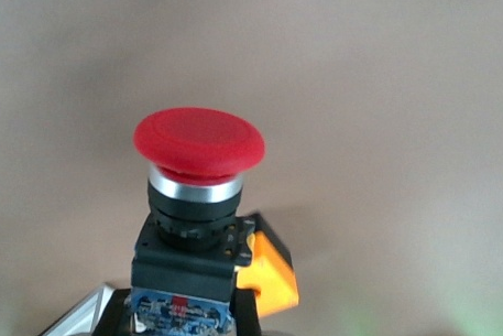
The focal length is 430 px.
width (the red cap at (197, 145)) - 38 millimeters
